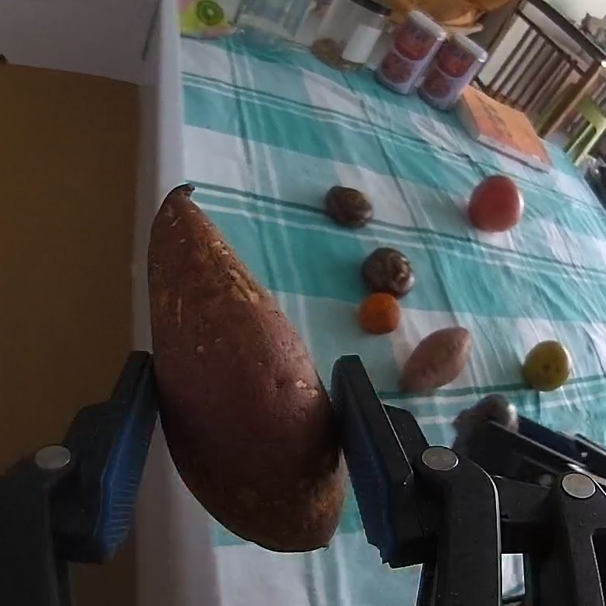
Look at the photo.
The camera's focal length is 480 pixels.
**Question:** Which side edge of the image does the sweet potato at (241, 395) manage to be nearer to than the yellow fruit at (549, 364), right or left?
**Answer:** left

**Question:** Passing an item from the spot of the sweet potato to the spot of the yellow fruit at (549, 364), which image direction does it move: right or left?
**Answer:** right

